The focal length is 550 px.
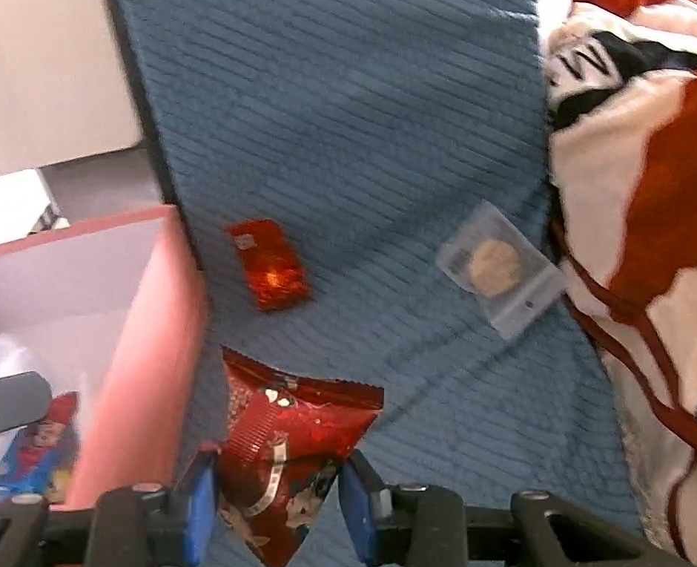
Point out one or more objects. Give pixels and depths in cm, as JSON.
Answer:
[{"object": "round biscuit", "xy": [499, 266], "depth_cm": 49.0}, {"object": "box", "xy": [184, 319], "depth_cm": 48.6}, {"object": "red foil packet", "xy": [269, 262], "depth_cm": 52.5}, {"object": "red snack pouch", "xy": [288, 445], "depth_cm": 12.4}]

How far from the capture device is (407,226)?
1.700 feet

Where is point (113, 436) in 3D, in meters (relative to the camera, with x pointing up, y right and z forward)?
(-0.098, -0.151, 0.320)

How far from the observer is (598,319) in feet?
1.416

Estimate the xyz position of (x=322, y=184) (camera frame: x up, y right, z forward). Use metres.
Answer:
(0.091, -0.022, 0.495)

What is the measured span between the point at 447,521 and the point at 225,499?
68 mm

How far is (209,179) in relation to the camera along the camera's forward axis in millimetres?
491

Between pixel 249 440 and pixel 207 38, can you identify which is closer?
pixel 249 440

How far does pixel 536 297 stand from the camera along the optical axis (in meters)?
0.470

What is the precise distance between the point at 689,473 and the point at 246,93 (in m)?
0.436

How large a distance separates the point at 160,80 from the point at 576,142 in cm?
35.3

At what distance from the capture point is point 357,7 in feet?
1.333

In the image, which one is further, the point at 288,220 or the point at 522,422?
the point at 288,220

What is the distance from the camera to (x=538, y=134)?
46.4 centimetres

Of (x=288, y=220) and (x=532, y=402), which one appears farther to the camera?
(x=288, y=220)

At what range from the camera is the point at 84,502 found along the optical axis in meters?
0.268

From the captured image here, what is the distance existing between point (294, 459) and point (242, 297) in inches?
17.36

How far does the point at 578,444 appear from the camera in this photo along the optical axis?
378 millimetres
